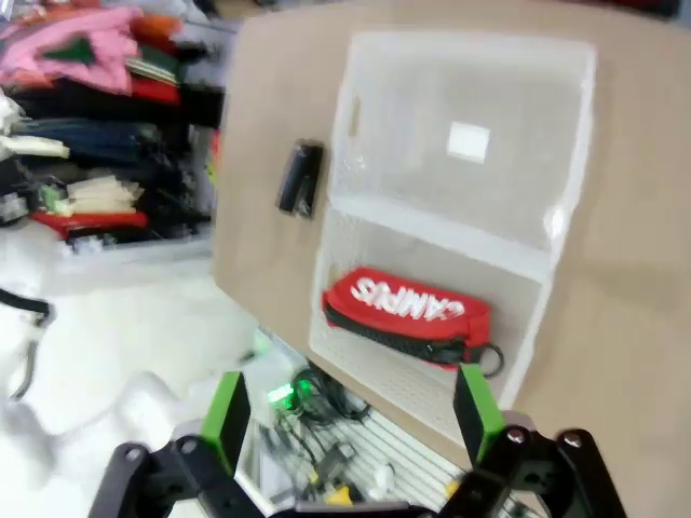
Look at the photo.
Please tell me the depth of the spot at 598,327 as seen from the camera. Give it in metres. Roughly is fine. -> 0.35 m or so.
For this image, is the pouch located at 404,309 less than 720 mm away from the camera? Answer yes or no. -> yes
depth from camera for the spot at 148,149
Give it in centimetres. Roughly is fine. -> Estimated at 155 cm.
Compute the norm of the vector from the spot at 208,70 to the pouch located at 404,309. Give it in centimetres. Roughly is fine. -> ~248 cm
